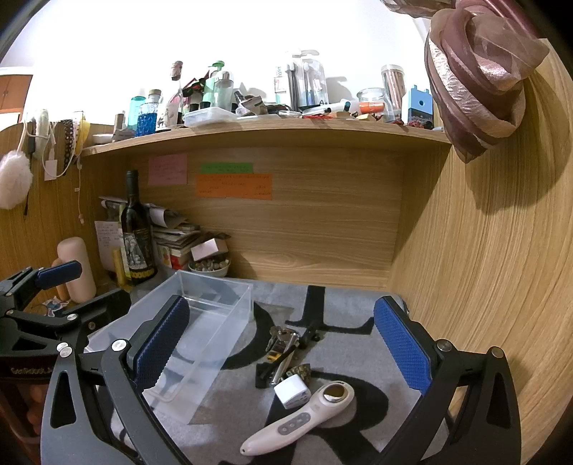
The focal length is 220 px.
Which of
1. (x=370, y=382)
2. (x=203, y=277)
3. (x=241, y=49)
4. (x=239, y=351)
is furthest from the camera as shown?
(x=241, y=49)

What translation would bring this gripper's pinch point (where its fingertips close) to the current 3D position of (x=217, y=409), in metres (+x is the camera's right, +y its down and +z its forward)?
(-0.081, 0.182, 0.081)

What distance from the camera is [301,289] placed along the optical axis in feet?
1.685

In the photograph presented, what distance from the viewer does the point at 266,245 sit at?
0.573 m

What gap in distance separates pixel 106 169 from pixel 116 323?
0.472 m

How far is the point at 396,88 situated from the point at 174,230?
24.28 inches

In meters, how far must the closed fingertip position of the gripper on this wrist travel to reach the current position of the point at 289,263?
0.448

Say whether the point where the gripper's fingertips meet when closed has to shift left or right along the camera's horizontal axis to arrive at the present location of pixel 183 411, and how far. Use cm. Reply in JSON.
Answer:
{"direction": "left", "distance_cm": 11.2}

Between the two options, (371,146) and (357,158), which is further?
(357,158)

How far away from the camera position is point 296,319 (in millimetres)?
410

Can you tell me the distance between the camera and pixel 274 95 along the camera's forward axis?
0.435m

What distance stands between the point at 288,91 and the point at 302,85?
0.036 metres

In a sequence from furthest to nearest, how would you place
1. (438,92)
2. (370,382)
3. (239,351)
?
(239,351) > (370,382) > (438,92)

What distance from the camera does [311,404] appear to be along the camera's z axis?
20.5 centimetres

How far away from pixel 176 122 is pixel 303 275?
474mm

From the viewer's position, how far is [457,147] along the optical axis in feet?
0.524

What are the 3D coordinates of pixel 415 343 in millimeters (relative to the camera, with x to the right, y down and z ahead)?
(53, 41, 67)

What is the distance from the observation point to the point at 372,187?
1.587ft

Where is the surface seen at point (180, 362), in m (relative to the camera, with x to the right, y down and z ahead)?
(-0.154, 0.194, 0.278)

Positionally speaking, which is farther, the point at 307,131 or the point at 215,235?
the point at 215,235

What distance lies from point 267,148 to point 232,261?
313 millimetres

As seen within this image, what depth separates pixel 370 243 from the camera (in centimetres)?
52.3

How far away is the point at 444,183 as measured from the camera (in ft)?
0.901

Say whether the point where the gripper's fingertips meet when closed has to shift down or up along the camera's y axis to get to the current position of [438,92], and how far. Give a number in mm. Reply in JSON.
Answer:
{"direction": "up", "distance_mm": 169}

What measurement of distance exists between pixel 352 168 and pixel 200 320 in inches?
18.37

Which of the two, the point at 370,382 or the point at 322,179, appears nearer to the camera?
the point at 370,382

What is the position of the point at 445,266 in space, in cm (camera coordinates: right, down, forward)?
(25.1, 4.4, 26.5)
